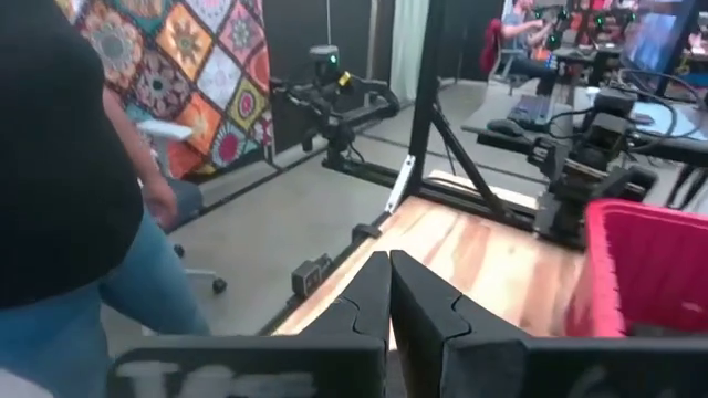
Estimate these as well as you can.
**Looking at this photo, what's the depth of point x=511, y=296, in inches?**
Roughly 25.2 inches

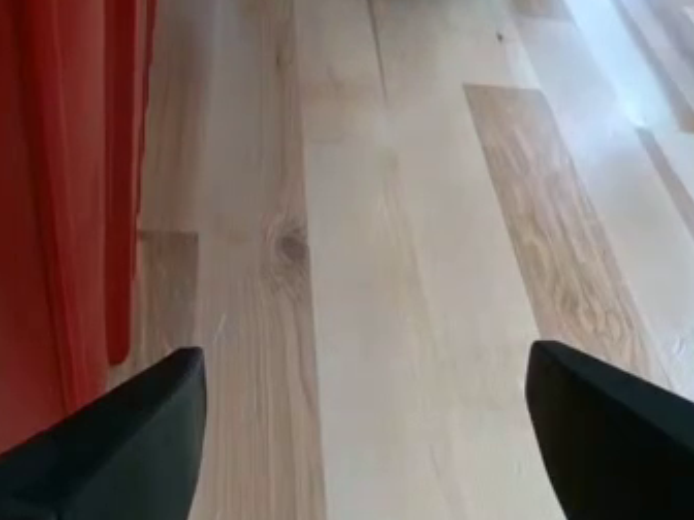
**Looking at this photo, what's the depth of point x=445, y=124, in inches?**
Roughly 13.1 inches

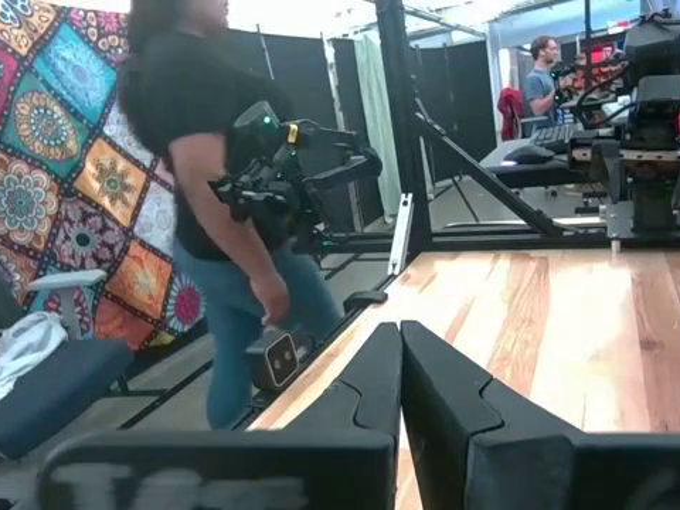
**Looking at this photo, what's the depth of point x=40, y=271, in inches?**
Roughly 72.1 inches

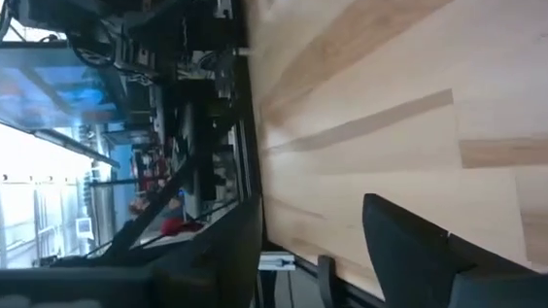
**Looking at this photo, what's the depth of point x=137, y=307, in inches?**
Roughly 1.5 inches

